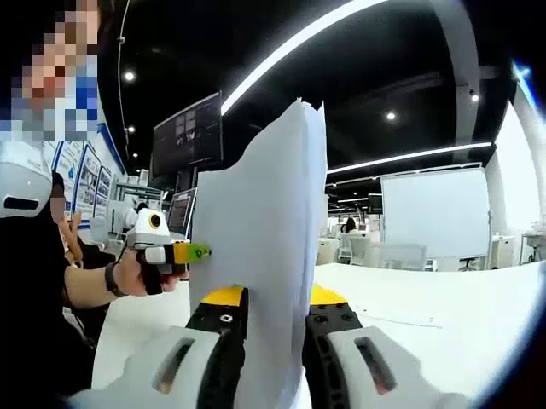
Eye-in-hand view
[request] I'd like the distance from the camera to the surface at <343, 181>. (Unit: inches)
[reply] approximately 201in
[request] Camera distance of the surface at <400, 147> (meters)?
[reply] approximately 3.19m
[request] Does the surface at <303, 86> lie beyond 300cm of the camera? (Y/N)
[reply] N
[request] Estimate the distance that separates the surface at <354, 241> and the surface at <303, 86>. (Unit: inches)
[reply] approximately 90in
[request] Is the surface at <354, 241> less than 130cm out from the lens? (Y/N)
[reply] N
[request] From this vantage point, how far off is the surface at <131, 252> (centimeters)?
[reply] approximately 22cm
